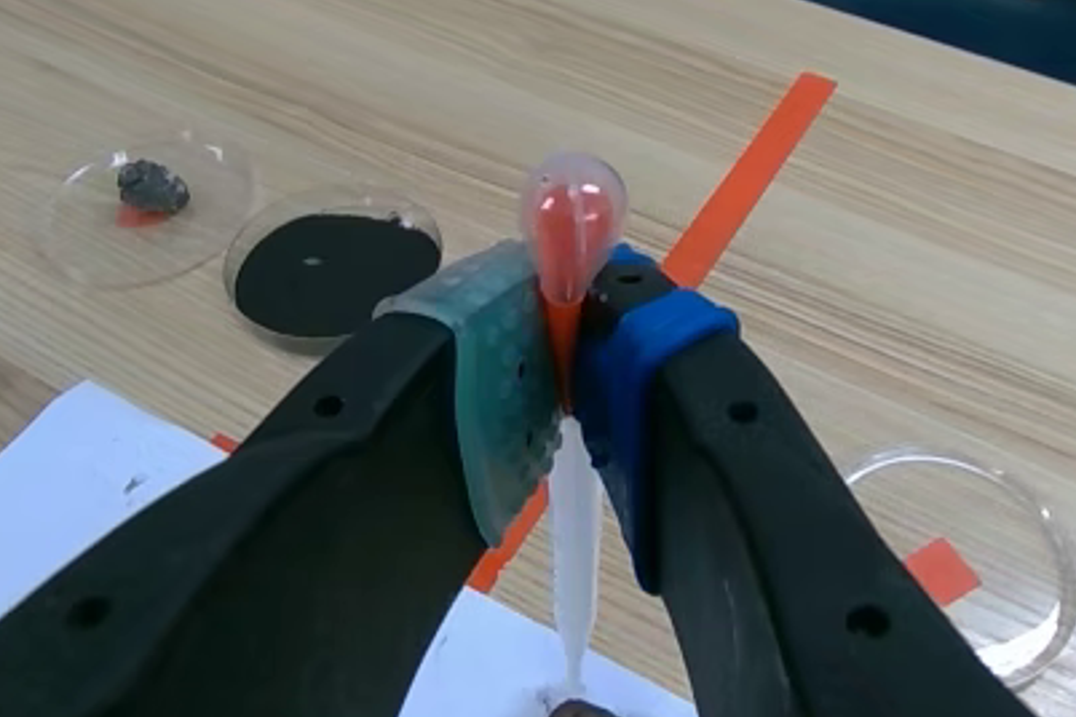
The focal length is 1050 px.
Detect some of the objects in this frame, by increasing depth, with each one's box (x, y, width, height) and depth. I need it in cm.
orange tape strip: [905, 538, 77, 69], 36.6 cm
petri dish with black liquid: [225, 187, 217, 166], 44.5 cm
dark rock: [118, 158, 72, 59], 45.2 cm
clear petri dish: [37, 131, 217, 158], 45.5 cm
orange tape strip: [468, 72, 367, 519], 46.9 cm

